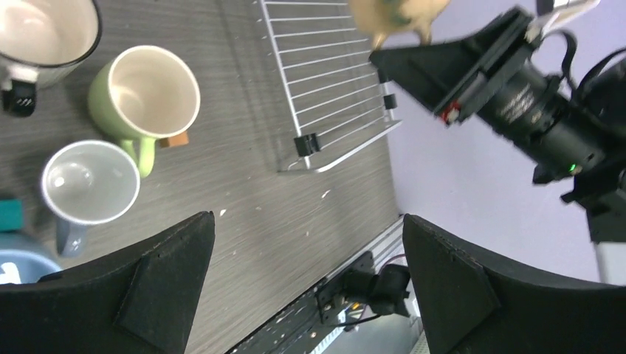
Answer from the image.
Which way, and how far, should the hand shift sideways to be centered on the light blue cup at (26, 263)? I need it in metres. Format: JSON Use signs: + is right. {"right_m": -0.210}
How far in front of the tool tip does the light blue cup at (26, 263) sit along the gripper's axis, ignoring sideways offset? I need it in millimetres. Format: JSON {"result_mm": 20}
